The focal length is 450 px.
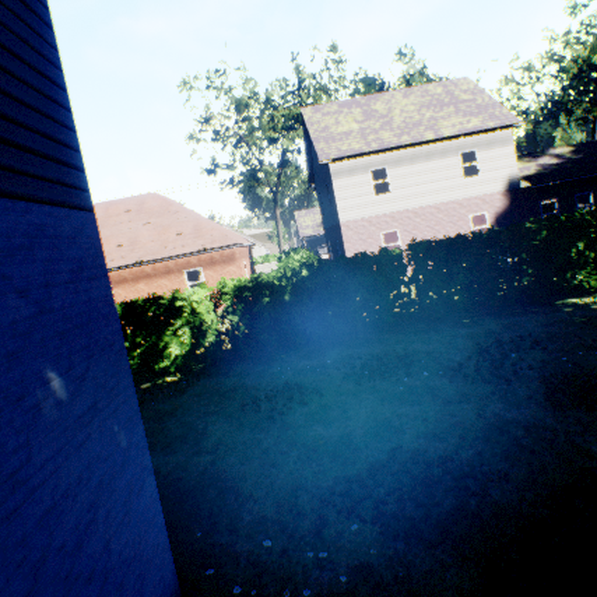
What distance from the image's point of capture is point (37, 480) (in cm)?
242

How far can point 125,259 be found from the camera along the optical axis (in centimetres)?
2442

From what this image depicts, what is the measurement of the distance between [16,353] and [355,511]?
12.6 feet

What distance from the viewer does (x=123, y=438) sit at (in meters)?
3.57

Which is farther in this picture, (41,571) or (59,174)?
(59,174)

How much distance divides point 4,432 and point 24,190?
1450 mm

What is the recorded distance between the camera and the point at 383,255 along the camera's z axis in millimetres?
12191

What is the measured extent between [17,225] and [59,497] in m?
1.58

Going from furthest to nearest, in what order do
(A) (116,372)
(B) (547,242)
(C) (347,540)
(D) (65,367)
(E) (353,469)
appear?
(B) (547,242)
(E) (353,469)
(C) (347,540)
(A) (116,372)
(D) (65,367)

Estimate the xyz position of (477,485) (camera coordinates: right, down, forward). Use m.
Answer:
(1.93, 1.99, 4.95)

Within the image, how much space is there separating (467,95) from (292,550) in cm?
2873

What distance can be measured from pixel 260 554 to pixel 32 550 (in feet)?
9.00

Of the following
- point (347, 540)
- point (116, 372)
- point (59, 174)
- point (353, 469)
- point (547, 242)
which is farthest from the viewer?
point (547, 242)

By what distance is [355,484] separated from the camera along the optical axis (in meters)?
5.43

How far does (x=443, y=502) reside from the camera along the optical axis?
4.79 m

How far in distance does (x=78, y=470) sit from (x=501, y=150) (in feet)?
86.8

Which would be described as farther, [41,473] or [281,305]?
[281,305]

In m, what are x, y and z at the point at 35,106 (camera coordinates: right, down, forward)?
(-1.84, -1.35, 3.05)

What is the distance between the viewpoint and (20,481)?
2290mm

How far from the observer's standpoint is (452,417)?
6.66 meters

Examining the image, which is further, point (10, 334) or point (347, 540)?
point (347, 540)

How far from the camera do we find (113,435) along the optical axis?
11.2ft

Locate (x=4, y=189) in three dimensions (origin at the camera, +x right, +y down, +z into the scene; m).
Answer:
(-1.70, -0.64, 2.54)
